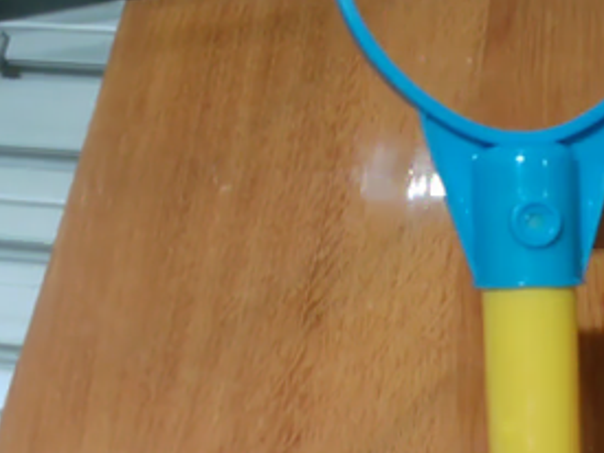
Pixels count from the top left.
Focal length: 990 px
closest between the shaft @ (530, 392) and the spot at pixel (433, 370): The shaft @ (530, 392).
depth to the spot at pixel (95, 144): 43 cm.
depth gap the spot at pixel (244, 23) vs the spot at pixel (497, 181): 28 cm.
